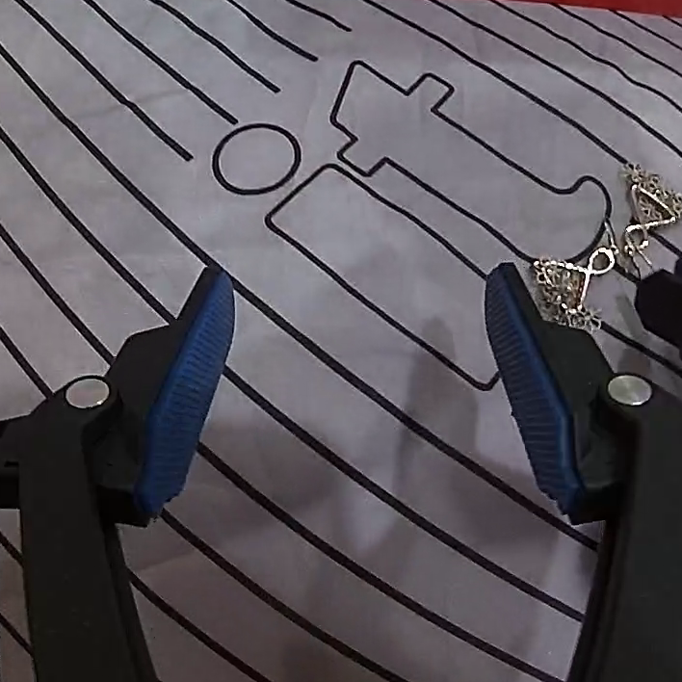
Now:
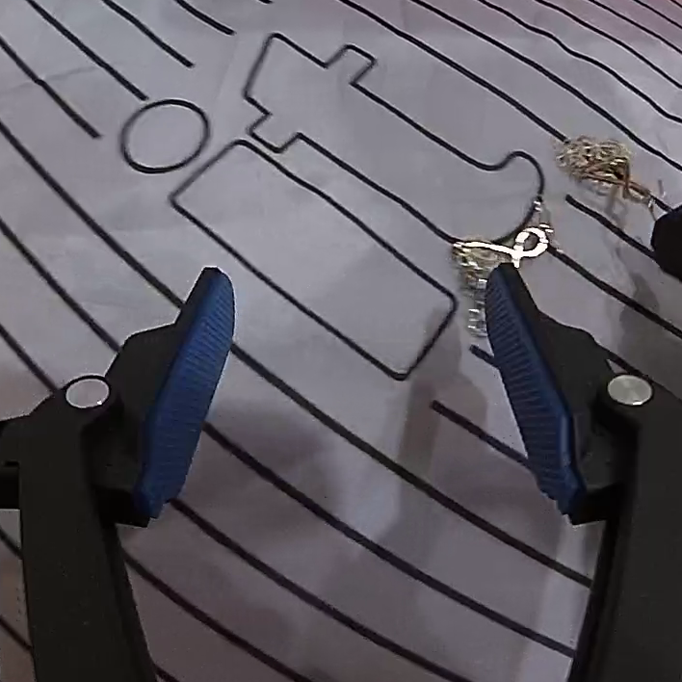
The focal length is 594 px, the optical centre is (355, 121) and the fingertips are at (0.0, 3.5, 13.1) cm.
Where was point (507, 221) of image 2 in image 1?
[579, 242]
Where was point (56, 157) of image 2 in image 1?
[147, 176]
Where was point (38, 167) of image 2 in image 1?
[129, 186]
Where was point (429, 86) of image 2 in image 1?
[504, 113]
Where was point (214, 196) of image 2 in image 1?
[307, 217]
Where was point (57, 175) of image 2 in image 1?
[149, 194]
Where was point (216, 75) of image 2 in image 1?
[303, 100]
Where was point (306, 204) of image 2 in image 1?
[396, 226]
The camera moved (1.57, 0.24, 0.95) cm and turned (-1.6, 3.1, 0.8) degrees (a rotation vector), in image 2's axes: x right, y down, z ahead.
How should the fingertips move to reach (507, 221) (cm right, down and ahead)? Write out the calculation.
Same point in image 1: (579, 242)
Lens distortion: too large to triangulate
Estimated depth ~ 16.2 cm
Right of the camera ~ 4.3 cm
Down from the camera ~ 2.8 cm
Offset = (right, down, depth) - fingertips = (4.3, 2.8, 16.2) - (0.0, 3.5, 13.1) = (4.3, -0.7, 3.1) cm
If I closed now, would that point be between the fingertips? no
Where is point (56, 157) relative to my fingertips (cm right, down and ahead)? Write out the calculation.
Same point in image 1: (147, 176)
Lens distortion: too large to triangulate
Estimated depth ~ 15.2 cm
Right of the camera ~ -8.4 cm
Down from the camera ~ 1.0 cm
Offset = (right, down, depth) - fingertips = (-8.4, 1.0, 15.2) - (0.0, 3.5, 13.1) = (-8.4, -2.5, 2.1) cm
If I closed now, would that point be between the fingertips? no
